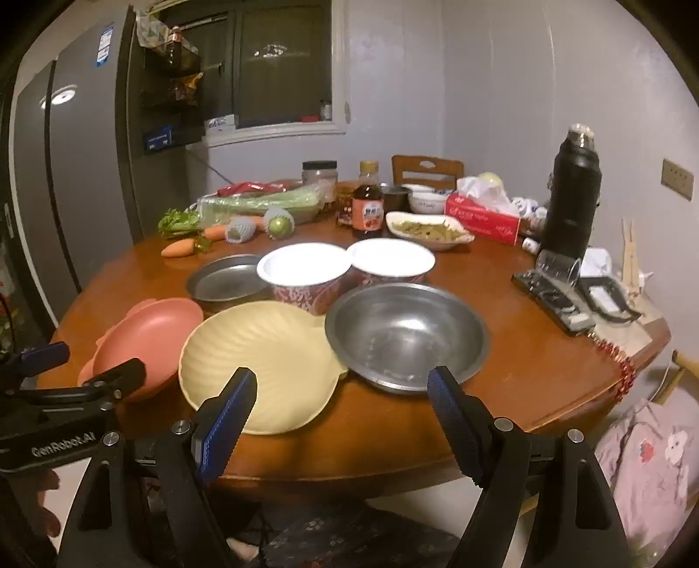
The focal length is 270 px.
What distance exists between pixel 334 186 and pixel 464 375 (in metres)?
0.538

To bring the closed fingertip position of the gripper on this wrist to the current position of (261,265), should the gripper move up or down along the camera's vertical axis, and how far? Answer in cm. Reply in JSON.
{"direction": "up", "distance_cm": 7.4}

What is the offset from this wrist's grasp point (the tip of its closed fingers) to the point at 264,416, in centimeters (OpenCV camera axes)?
(-6.0, 4.8, 4.7)

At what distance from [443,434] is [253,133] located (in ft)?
5.187

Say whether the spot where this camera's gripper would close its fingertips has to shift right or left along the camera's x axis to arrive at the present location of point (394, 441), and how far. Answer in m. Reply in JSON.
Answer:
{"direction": "right", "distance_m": 0.035}

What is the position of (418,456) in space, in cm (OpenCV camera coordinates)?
(5.1, 11.0, 16.1)

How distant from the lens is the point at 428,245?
46.0 cm

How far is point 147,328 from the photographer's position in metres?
0.248

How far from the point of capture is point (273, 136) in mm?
1268

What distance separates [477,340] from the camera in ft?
0.718

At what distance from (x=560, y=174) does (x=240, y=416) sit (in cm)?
54.7

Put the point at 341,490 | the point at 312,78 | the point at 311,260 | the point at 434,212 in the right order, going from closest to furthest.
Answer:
the point at 341,490
the point at 311,260
the point at 434,212
the point at 312,78

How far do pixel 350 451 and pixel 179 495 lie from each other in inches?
5.62

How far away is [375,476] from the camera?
0.152m

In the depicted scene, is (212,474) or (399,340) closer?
(212,474)

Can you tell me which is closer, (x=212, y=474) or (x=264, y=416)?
(x=212, y=474)

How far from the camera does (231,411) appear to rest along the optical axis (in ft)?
0.268

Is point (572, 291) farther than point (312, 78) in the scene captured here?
No

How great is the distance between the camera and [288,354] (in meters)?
0.236

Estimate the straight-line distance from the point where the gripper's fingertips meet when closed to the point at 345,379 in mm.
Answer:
98

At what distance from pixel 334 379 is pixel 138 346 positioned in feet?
0.716

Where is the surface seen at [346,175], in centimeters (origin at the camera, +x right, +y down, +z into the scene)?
(1.0, -72.0, 146.3)

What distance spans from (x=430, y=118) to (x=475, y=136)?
0.381 meters

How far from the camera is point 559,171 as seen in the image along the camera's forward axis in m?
0.322

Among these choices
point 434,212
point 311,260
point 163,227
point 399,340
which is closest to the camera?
point 399,340

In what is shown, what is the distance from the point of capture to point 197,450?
0.200ft

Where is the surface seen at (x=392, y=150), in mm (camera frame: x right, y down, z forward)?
(284, -881, 1406)
